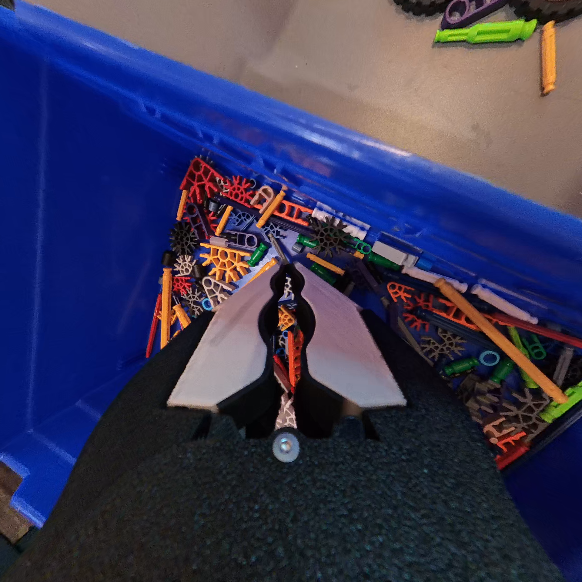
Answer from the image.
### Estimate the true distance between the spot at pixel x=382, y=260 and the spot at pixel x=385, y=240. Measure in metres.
About 0.011 m, straight-line.

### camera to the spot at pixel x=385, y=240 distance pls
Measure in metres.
Depth: 0.132 m.

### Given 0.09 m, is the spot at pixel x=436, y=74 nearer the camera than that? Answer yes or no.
No

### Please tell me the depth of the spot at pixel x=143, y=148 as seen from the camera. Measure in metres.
Estimated at 0.128 m.

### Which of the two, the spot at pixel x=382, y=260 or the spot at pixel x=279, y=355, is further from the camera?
Looks like the spot at pixel x=279, y=355.

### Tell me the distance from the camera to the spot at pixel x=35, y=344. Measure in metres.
It's about 0.131 m away.

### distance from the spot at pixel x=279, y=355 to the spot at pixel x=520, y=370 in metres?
Straight line: 0.138 m.

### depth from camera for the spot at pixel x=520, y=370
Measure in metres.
It's roughly 0.133 m from the lens.

